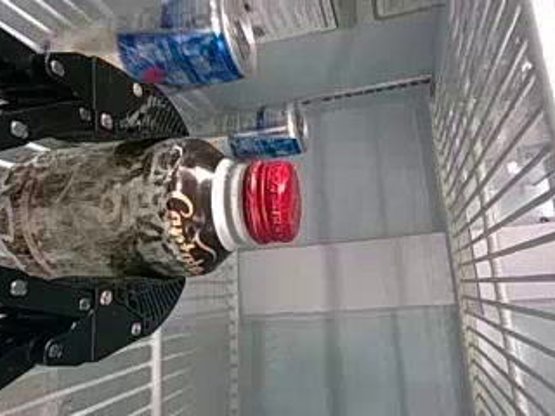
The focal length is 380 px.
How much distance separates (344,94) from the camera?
0.48 m

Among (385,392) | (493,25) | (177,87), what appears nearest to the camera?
(493,25)

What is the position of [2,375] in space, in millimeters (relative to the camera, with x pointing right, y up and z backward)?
(-66, -40, -95)

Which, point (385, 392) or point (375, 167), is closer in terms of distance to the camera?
point (385, 392)

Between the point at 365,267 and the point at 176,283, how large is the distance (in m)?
0.33

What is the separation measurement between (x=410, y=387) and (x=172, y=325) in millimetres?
277

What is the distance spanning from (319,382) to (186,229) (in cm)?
39.5

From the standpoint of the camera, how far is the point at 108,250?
143 millimetres

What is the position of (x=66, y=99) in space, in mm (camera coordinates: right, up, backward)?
(-65, 34, -121)

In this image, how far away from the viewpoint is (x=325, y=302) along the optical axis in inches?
18.23

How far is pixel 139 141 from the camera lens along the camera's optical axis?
0.15 meters

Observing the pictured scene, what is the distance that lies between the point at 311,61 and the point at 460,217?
23.5 centimetres

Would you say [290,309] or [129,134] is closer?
[129,134]

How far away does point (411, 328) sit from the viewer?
17.16 inches

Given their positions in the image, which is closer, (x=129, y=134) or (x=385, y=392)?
(x=129, y=134)

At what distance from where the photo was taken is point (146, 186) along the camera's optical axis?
135 millimetres

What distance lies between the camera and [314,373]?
1.520 feet

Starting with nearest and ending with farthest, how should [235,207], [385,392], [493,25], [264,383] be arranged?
[235,207]
[493,25]
[385,392]
[264,383]

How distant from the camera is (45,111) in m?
0.11

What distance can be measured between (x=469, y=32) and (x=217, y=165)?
0.22 m

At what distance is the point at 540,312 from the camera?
0.564 feet

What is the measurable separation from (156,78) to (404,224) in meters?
0.34

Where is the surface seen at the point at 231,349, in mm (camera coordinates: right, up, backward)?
(-57, -178, -481)
